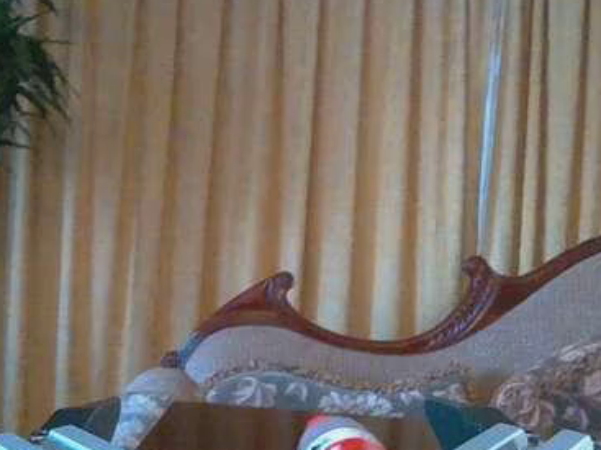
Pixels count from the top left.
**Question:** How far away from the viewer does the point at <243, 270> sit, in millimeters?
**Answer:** Roughly 2413mm.

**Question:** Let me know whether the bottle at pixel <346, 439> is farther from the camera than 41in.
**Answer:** no

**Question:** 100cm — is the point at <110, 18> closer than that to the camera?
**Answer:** no

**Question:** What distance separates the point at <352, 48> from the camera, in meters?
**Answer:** Looks like 2.441m.

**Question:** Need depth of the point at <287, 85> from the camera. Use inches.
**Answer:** Approximately 95.8in.

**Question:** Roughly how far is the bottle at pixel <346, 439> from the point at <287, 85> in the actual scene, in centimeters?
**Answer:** Straight line: 209.5cm.

